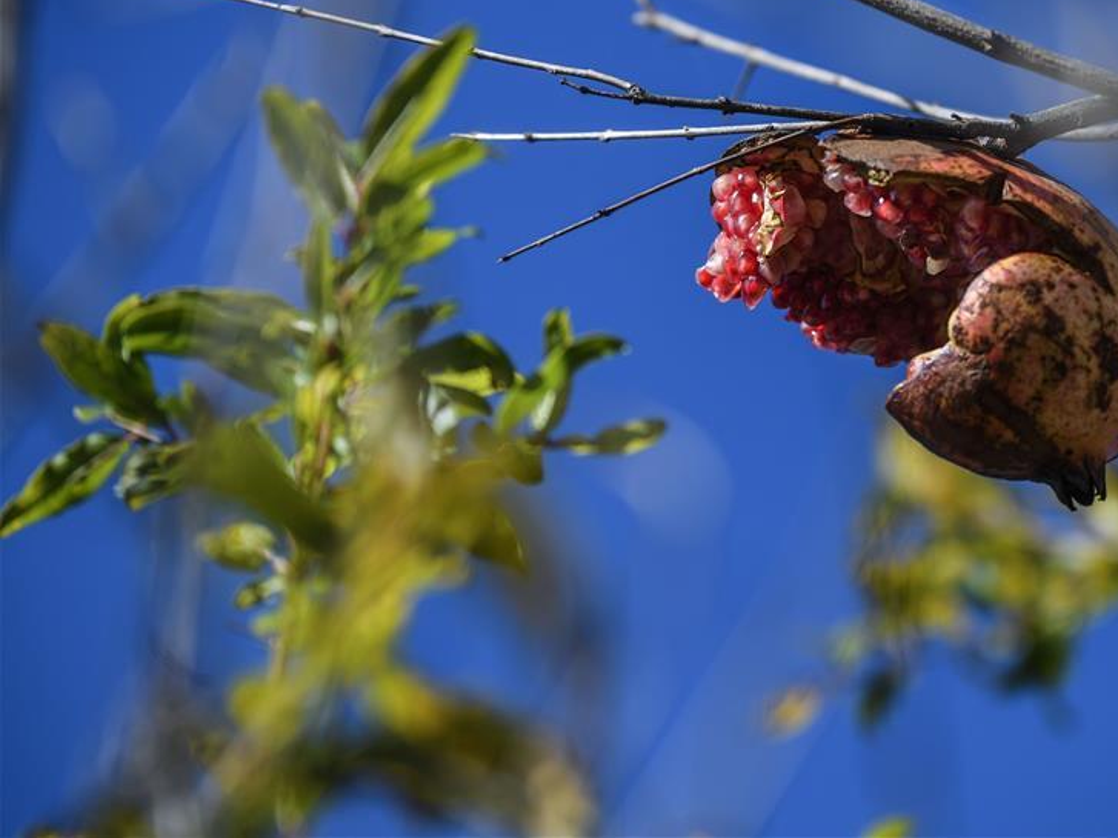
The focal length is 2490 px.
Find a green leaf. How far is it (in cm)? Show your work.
Position in the image: (217, 332)
Edges: (109, 315), (305, 346)
Apparent size = sqrt((305 - 109)**2 + (346 - 315)**2) = 198 px
True size ~ 4.0 cm
Depth = focal length * true size / apparent size = 2490 * 4.0 / 198 = 50.3 cm
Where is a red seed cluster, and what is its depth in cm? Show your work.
Position in the image: (854, 249)
Edges: (715, 222), (1038, 246)
Apparent size = sqrt((1038 - 715)**2 + (246 - 222)**2) = 324 px
True size ~ 6.6 cm
Depth = focal length * true size / apparent size = 2490 * 6.6 / 324 = 50.7 cm
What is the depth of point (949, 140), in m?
0.465
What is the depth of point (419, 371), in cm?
51.2
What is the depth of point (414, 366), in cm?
51.1
